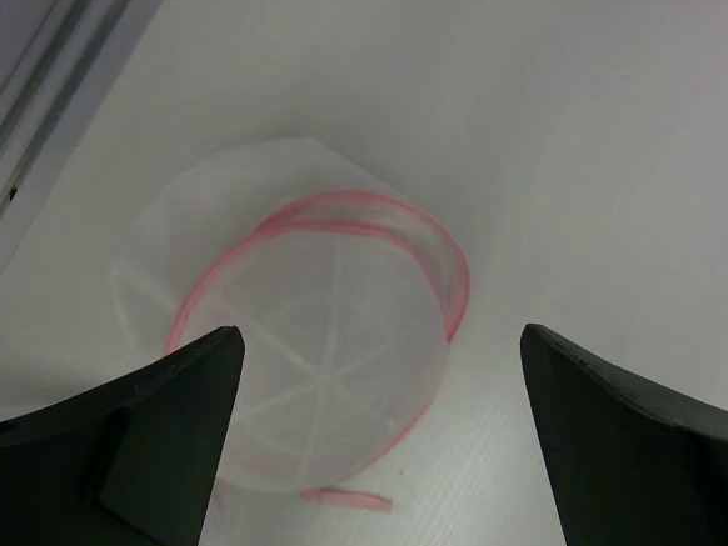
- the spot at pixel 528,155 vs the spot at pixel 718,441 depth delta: 25.2 cm
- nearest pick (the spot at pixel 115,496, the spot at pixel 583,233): The spot at pixel 115,496
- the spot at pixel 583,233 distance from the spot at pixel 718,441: 27.7 cm
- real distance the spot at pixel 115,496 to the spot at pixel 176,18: 29.6 cm
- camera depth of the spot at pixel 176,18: 29.6 cm
